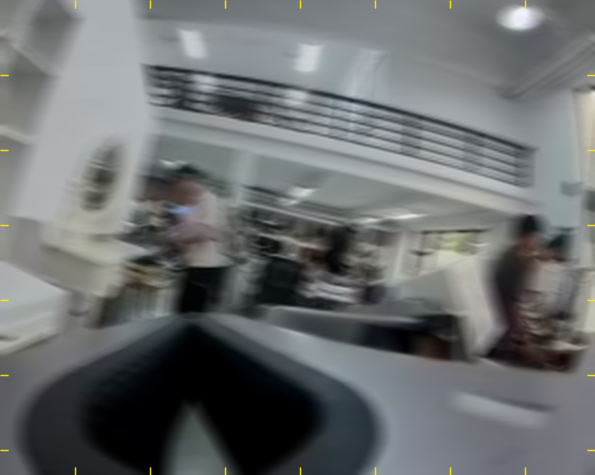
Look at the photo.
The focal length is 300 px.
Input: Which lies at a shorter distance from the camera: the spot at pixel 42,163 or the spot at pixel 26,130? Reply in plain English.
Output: Measured from the camera, the closer of the spot at pixel 42,163 and the spot at pixel 26,130 is the spot at pixel 26,130.
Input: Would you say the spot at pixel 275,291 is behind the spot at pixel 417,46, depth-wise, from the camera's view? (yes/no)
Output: no
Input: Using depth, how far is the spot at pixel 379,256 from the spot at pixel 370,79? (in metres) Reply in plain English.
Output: The vector from the spot at pixel 379,256 to the spot at pixel 370,79 has a length of 4.34 m.
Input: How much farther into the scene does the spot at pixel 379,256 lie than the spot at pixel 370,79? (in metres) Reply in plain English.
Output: From the camera, the spot at pixel 379,256 is more distant than the spot at pixel 370,79 by 2.71 m.
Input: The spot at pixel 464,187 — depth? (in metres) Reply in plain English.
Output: The camera is separated from the spot at pixel 464,187 by 5.05 m.
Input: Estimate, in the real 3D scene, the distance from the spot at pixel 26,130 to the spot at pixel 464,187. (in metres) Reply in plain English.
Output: Going straight from the spot at pixel 26,130 to the spot at pixel 464,187 covers 5.78 m.
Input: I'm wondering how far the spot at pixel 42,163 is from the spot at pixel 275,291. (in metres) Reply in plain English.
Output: Measured point to point, the spot at pixel 275,291 and the spot at pixel 42,163 are 2.40 m apart.
